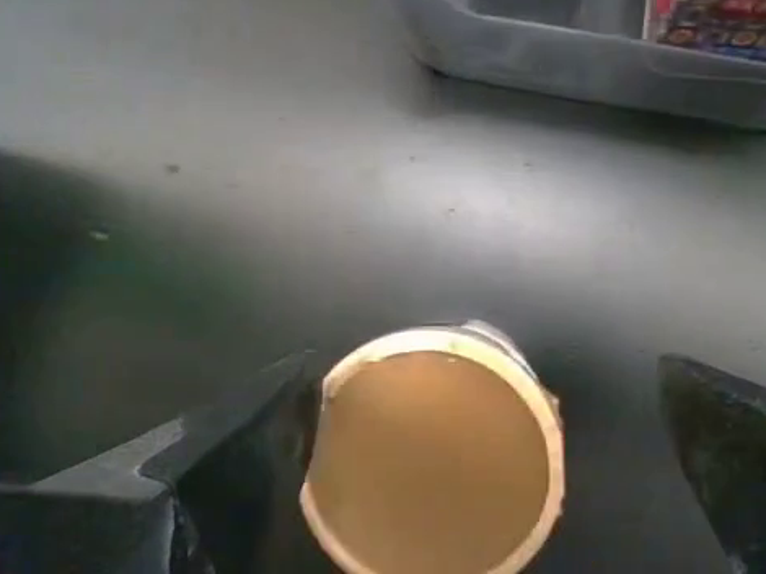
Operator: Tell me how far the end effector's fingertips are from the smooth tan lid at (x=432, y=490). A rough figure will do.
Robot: roughly 3 cm
